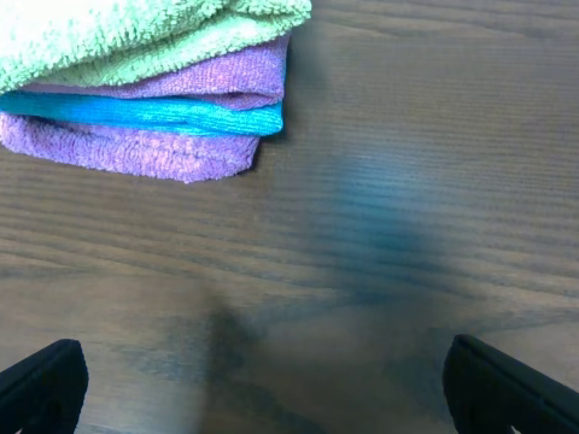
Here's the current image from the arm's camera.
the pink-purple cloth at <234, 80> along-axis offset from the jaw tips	10.6 centimeters
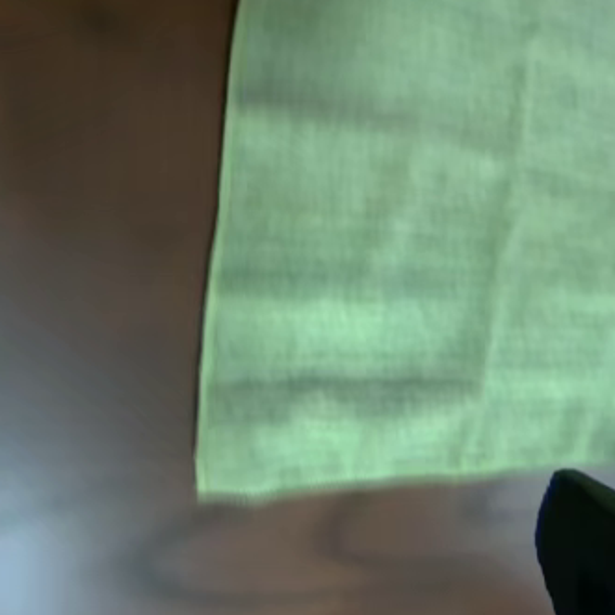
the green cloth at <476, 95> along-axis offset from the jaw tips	23.0 centimeters
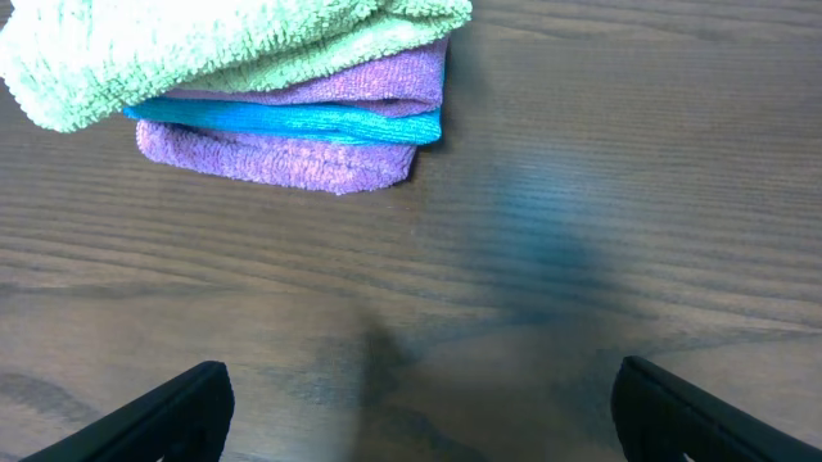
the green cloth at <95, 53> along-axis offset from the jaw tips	7.7 centimeters
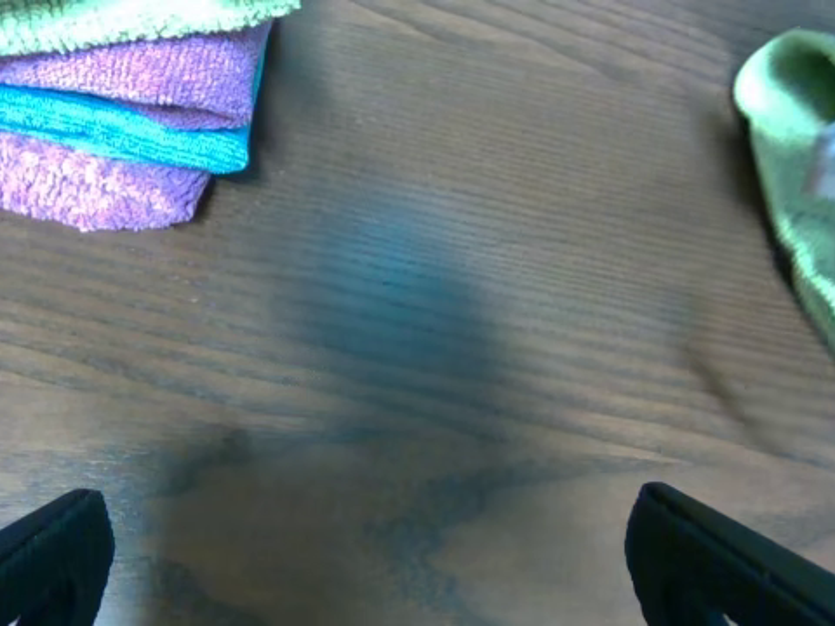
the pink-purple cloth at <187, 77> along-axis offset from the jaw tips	8.6 centimeters
